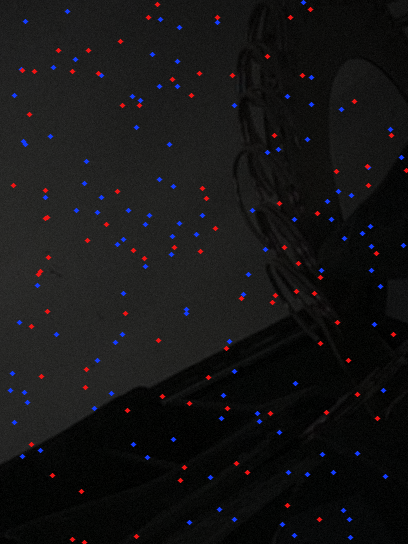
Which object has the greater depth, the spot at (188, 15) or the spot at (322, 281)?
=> The spot at (188, 15) sits farther back.
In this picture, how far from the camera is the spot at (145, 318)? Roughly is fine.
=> 539 millimeters from the camera.
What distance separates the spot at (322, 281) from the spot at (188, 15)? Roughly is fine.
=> About 268 millimeters.
